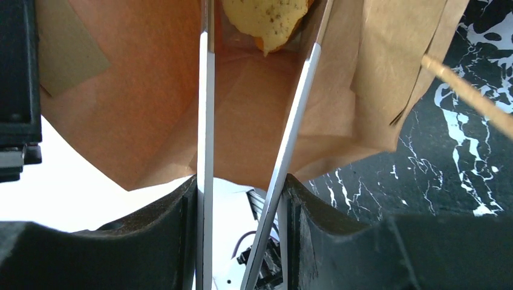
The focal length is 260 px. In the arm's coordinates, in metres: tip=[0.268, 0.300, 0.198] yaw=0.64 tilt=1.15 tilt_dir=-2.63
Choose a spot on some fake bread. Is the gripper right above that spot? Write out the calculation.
Fake bread: at (266, 19)
Spot straight below the gripper: (449, 104)
Offset right in the picture ≈ -0.136 m
Offset up in the picture ≈ 0.035 m
Picture right, in the arm's axes = (cos(yaw), sin(yaw)) = (cos(0.64), sin(0.64)) = (0.802, 0.597)
Picture up, in the arm's axes = (-sin(yaw), cos(yaw)) = (-0.597, 0.802)
Move = offset right * picture right + offset up * picture up = -0.136 * (0.802, 0.597) + 0.035 * (-0.597, 0.802) = (-0.130, -0.053) m
Goal = tip + move = (0.268, 0.300) + (-0.130, -0.053) = (0.138, 0.247) m
Distance to move = sqrt((-0.130)^2 + (-0.053)^2) = 0.140 m
Lined up (within 0.02 m)? 0.140 >= 0.02, so no
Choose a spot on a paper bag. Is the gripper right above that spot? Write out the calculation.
Paper bag: at (120, 45)
Spot straight below the gripper: (449, 104)
Offset right in the picture ≈ -0.115 m
Offset up in the picture ≈ 0.040 m
Picture right, in the arm's axes = (cos(yaw), sin(yaw)) = (cos(0.64), sin(0.64)) = (0.802, 0.597)
Picture up, in the arm's axes = (-sin(yaw), cos(yaw)) = (-0.597, 0.802)
Move = offset right * picture right + offset up * picture up = -0.115 * (0.802, 0.597) + 0.040 * (-0.597, 0.802) = (-0.116, -0.037) m
Goal = tip + move = (0.268, 0.300) + (-0.116, -0.037) = (0.152, 0.263) m
Distance to move = sqrt((-0.116)^2 + (-0.037)^2) = 0.122 m
Lined up (within 0.02 m)? 0.122 >= 0.02, so no
